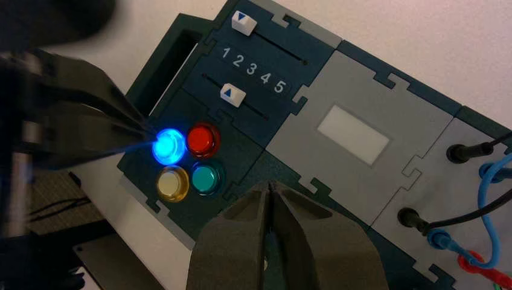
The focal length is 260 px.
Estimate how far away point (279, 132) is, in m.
0.209
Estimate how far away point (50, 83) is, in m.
0.124
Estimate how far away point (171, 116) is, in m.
0.236
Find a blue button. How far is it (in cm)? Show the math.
Location: (168, 145)
Edge pixels: (155, 160), (181, 134)
Span in pixels = √((181 − 155)² + (160 − 134)²) = 37 px
Real span ≈ 3.3 cm
Depth = focal length × real span ÷ span in pixels = 260 × 3.3 ÷ 37 = 23.2 cm
